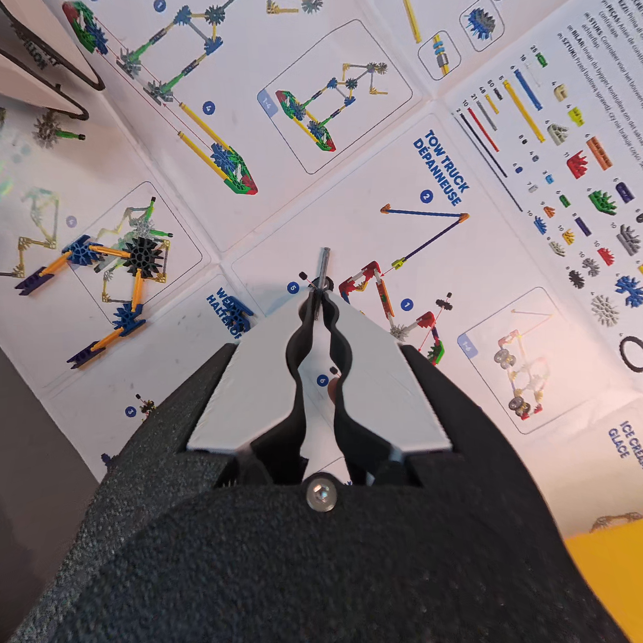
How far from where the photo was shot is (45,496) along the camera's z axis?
0.173 meters

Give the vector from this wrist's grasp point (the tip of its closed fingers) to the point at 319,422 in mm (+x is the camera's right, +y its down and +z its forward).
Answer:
(-1, 74, 7)

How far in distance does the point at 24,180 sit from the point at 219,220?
118 mm

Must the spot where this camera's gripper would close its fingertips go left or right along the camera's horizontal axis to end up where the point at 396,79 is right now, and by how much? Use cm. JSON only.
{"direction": "right", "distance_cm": 3.9}

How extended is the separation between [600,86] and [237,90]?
18.7 cm

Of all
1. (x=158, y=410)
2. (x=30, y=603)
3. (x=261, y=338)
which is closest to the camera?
(x=158, y=410)

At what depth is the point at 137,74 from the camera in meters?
0.149

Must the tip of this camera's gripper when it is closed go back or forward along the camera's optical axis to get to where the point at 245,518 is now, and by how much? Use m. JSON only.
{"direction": "back", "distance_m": 0.104}

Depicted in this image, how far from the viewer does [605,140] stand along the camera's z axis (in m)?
0.139

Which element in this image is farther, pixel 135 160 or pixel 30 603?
pixel 30 603

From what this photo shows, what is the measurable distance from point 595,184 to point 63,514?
367mm

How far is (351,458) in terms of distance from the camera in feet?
0.248

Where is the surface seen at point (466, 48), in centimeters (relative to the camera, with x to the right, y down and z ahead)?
(7.5, -14.1, 13.9)

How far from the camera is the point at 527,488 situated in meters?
0.057

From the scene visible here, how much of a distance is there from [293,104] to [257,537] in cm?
18.4

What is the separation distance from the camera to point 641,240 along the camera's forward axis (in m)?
0.141

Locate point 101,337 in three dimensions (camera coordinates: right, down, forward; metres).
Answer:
(-0.133, 0.010, 0.163)

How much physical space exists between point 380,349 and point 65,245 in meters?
0.192

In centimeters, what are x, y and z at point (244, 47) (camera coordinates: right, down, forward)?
(-4.1, -14.7, 14.5)

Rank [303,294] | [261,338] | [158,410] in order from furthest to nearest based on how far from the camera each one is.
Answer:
[303,294], [261,338], [158,410]

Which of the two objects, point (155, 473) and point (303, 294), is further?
point (303, 294)

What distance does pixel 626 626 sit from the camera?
4.44 inches

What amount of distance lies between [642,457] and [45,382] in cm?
35.2

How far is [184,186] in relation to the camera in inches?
6.03

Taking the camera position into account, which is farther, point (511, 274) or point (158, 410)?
point (511, 274)

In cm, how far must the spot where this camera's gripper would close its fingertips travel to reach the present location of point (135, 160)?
13.1

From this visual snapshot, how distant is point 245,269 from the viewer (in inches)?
6.11
